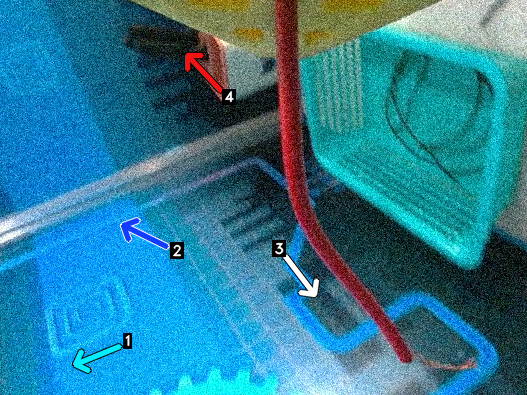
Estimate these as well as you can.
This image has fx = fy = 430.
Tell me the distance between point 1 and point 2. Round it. A straight line from point 1 to point 2 would be 29 cm long.
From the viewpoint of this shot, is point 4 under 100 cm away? Yep.
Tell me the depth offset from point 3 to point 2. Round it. Relative to the camera, point 2 is deeper than point 3 by 22 cm.
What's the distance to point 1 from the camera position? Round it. From the viewpoint of this photo, point 1 is 57 cm away.
